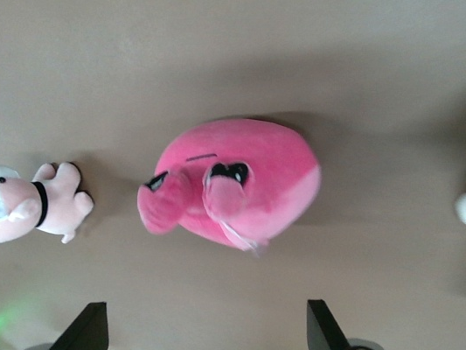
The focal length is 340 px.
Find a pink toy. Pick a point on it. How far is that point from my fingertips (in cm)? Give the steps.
Where the fingertips would meet: pixel (208, 306), depth ≈ 16.4 cm
Pink toy: pixel (237, 179), depth ≈ 27.5 cm
Ahead = object depth − fingertip depth = 27.5 − 16.4 = 11.1 cm
Right of the fingertips ≈ 1.7 cm
Down from the fingertips ≈ -6.3 cm
Distance = √(ahead² + right² + down²) = √(11.1² + 1.7² + (-6.3)²) = 12.9 cm
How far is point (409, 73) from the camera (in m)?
0.350
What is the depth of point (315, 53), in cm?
37.4
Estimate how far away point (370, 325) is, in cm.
48.7
